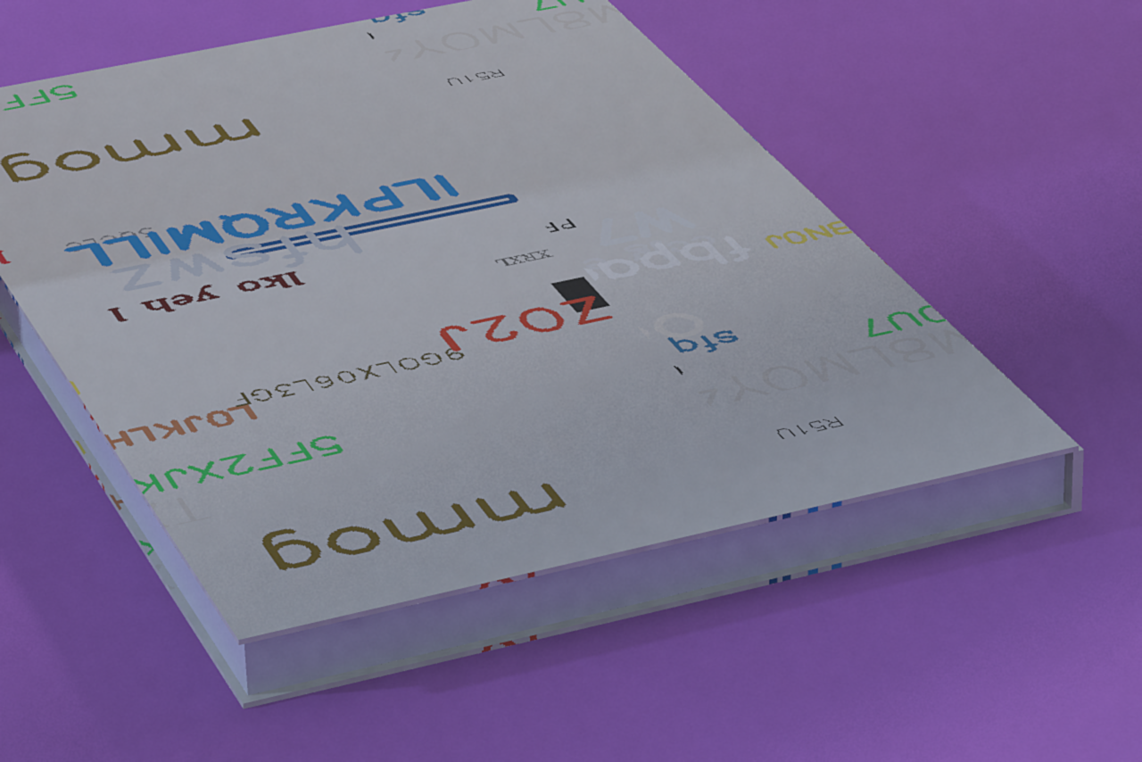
* **the spot at column 451, row 255 camera distance (inches):** 32
* **3D distance between the spot at column 598, row 301 and the spot at column 804, row 218 (inches):** 2
* **the spot at column 209, row 322 distance from lens (inches):** 31
* **camera depth of the spot at column 804, row 218 (inches):** 32
* **depth at the spot at column 890, row 544 (inches):** 29
* **the spot at column 511, row 287 observed depth (inches):** 32
